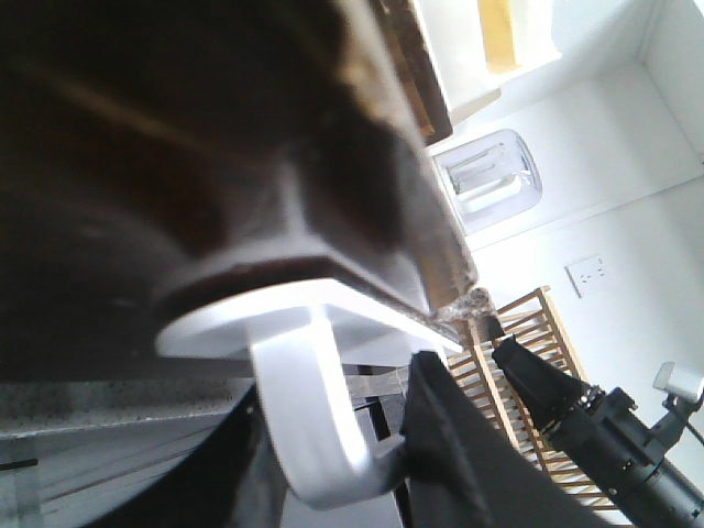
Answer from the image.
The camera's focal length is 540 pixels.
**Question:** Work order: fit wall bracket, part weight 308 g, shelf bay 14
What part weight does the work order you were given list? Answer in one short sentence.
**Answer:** The part weight listed is 308 g.

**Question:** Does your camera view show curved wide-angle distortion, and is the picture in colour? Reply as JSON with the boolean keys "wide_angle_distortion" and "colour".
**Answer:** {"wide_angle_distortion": true, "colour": true}

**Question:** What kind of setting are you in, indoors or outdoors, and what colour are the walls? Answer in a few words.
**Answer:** Indoors, with white walls

**Question:** Looking at this photo, what's the depth of pixel (383,166) in cm?
**Answer:** 7.9 centimeters

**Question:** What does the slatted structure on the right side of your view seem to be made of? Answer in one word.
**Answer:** Wood

**Question:** If I drew a straight line from the spot at pixel (309,407) to pixel (326,39), how long would it be in cm?
**Answer:** 5.9 centimeters

**Question:** What's the distance from my viewpoint to the spot at pixel (309,407) in cm?
**Answer:** 8.9 centimeters

